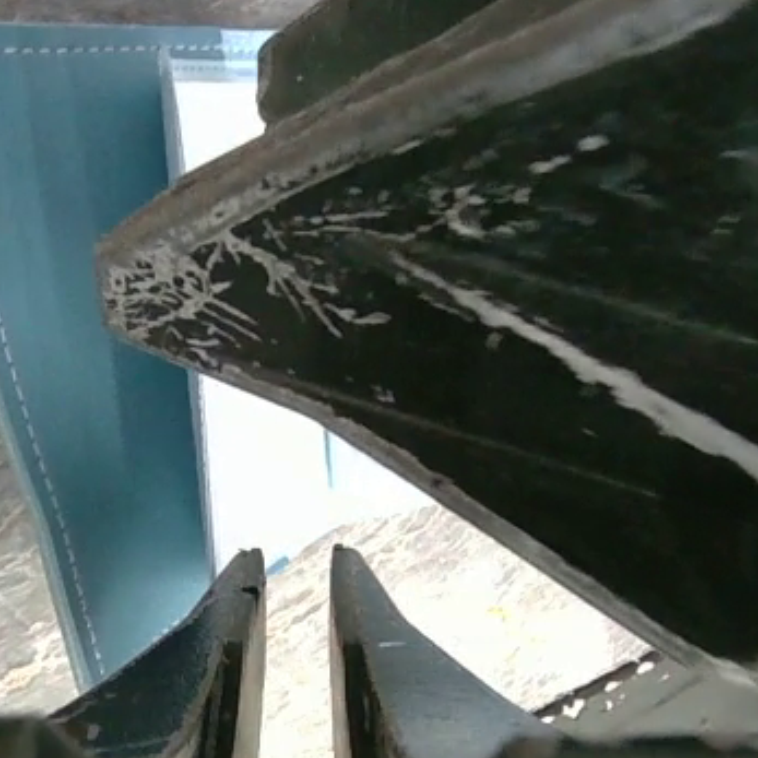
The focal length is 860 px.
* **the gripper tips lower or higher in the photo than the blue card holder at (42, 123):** lower
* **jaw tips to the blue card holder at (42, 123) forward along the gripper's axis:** 48 millimetres
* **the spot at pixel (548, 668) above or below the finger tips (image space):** below
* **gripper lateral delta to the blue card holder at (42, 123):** 40 millimetres left
